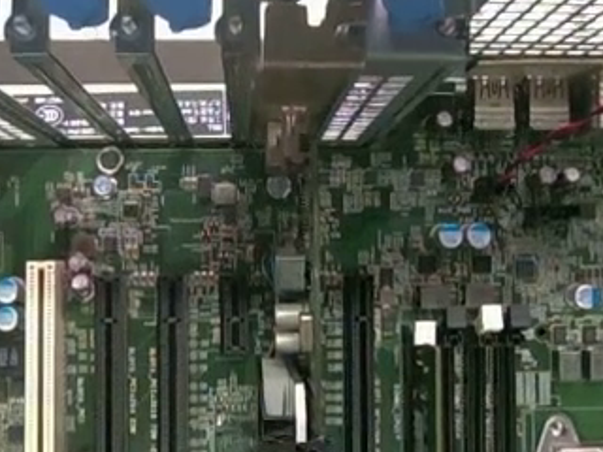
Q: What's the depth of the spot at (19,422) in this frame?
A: 23.9cm
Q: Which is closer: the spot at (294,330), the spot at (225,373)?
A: The spot at (294,330)
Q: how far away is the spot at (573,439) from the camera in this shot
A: 25.2cm
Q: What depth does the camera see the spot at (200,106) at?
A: 19.6cm
